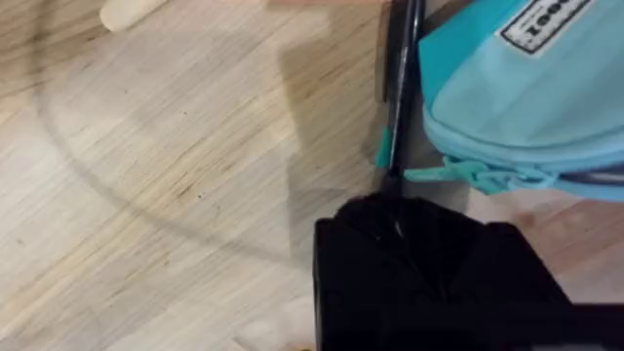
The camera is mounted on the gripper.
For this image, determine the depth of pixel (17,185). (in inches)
7.6 inches

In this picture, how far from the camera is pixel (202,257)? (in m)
0.216 metres

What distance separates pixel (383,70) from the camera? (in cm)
17.8 centimetres

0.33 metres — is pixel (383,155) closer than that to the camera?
yes

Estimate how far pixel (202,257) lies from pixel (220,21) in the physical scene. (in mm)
134 millimetres

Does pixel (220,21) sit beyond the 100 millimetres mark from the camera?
yes

